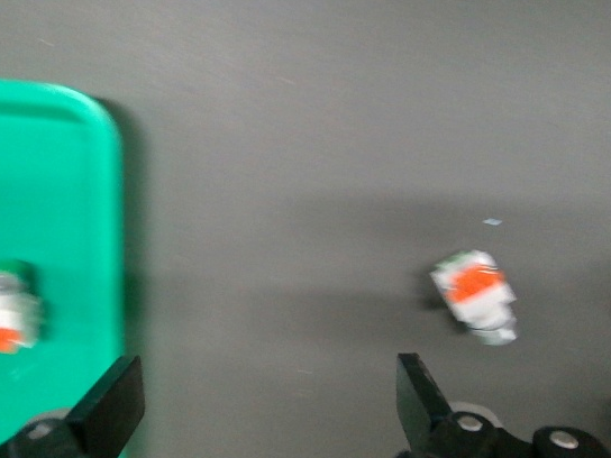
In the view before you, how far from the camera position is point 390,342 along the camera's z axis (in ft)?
1.131

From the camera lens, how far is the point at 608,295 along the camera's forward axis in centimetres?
33.2

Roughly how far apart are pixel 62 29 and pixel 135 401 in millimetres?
266

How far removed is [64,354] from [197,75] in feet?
0.812

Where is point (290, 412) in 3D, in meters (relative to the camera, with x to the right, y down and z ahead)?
(-0.013, 0.152, 0.363)

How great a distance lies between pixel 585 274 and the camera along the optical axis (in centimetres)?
32.8

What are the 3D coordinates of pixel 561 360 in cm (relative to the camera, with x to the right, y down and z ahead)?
(20.1, 10.4, 34.6)

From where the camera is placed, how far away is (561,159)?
0.307 meters

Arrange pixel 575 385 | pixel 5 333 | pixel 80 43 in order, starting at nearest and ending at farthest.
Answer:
pixel 80 43
pixel 5 333
pixel 575 385

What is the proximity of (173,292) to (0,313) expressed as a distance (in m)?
0.122

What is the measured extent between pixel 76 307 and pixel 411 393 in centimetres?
29.9

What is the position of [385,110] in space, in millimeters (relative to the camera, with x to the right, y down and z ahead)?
(56, -82, 300)

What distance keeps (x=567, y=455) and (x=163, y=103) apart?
293 mm

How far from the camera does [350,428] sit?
0.366 metres

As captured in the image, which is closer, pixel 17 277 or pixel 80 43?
pixel 80 43

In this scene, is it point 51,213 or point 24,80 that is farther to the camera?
point 51,213

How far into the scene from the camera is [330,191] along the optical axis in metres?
0.315

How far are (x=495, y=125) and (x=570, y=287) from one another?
138 millimetres

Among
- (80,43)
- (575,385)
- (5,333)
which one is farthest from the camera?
(575,385)

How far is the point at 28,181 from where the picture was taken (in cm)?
31.6

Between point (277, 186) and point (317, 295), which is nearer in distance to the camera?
point (277, 186)

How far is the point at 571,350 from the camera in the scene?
344 millimetres

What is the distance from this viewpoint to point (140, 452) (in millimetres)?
376
